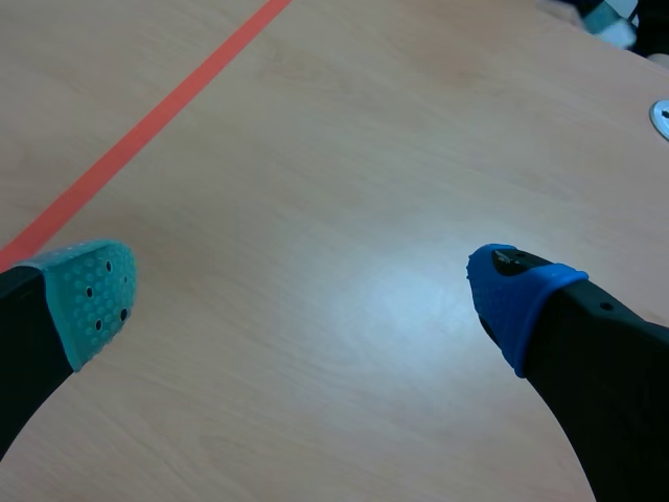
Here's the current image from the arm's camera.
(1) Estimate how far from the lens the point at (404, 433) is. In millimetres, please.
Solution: around 293 mm
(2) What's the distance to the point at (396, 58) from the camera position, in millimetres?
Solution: around 452 mm
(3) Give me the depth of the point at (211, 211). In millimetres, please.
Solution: around 338 mm
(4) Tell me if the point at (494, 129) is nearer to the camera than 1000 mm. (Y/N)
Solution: Y
